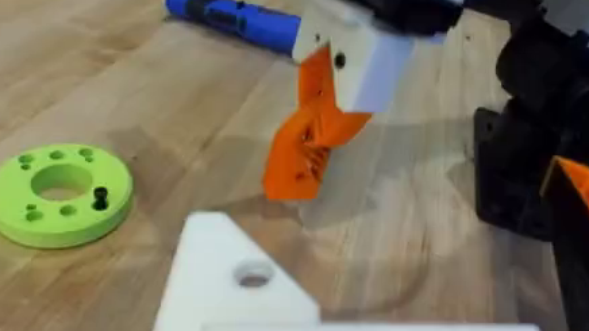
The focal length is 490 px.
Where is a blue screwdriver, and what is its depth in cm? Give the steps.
Location: (234, 18)
Edges: (227, 33), (236, 1)
Apparent span = sqrt((236 - 227)^2 + (33 - 1)^2) = 33 px
True span: about 3.9 cm
Distance = focal length * true span / apparent span = 490 * 3.9 / 33 = 57.9 cm
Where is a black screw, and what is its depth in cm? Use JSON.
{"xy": [100, 196], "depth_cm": 32.3}
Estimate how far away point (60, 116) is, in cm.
41.5
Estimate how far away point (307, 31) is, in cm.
33.0
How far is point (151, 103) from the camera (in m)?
0.460
